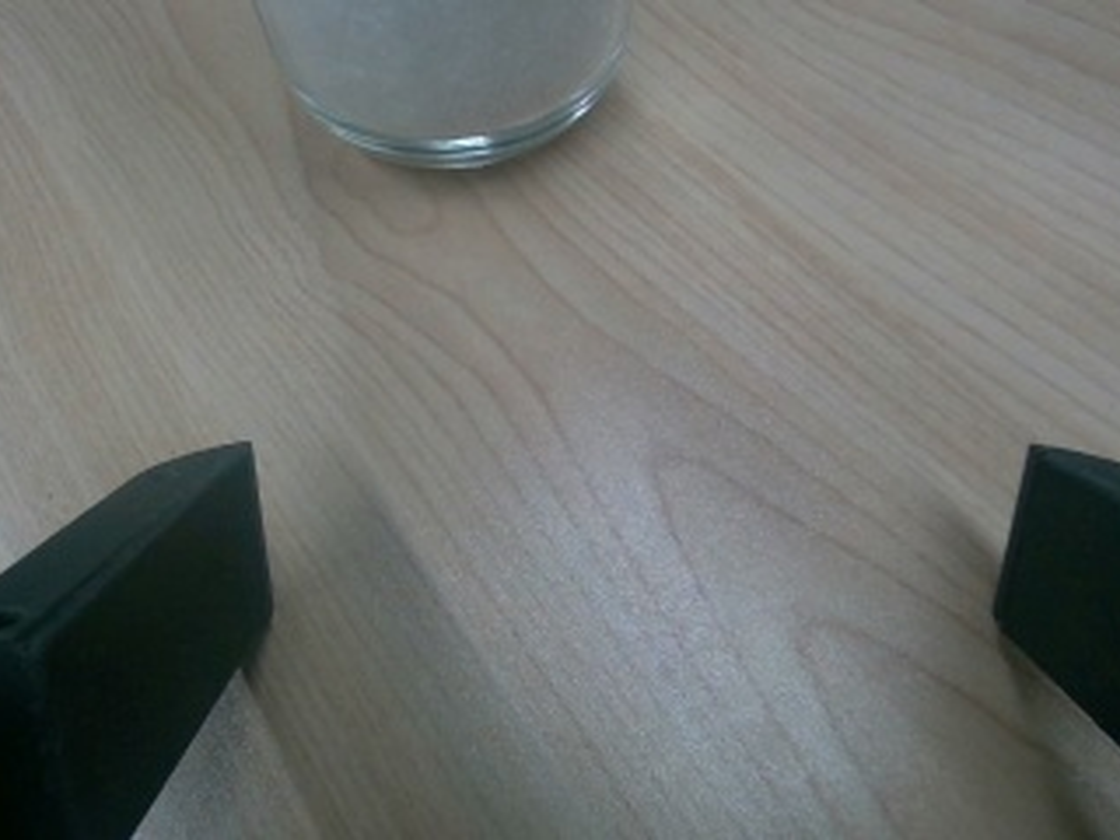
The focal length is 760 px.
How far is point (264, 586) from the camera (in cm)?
7.8
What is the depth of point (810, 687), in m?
0.08
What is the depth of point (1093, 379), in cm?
10.2
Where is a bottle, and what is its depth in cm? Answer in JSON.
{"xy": [442, 78], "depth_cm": 9.7}
